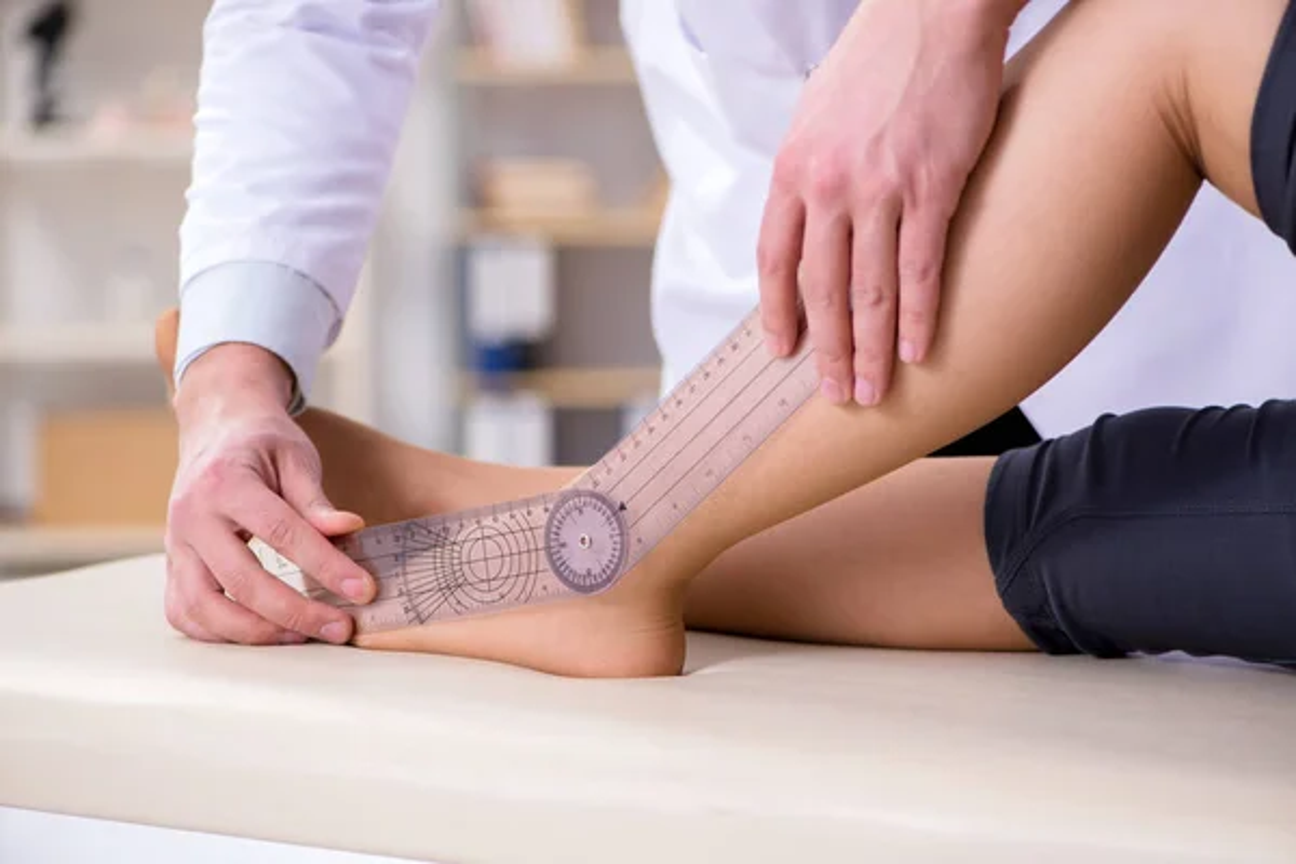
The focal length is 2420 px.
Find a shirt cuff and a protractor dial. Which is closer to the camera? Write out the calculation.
Shirt cuff: pixel (258, 318), depth ≈ 131.9 cm
Protractor dial: pixel (586, 541), depth ≈ 115.8 cm
Compare the depths: 115.8 < 131.9
Answer: protractor dial
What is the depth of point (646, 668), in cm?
114.4
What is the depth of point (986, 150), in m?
1.038
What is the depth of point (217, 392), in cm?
127.6
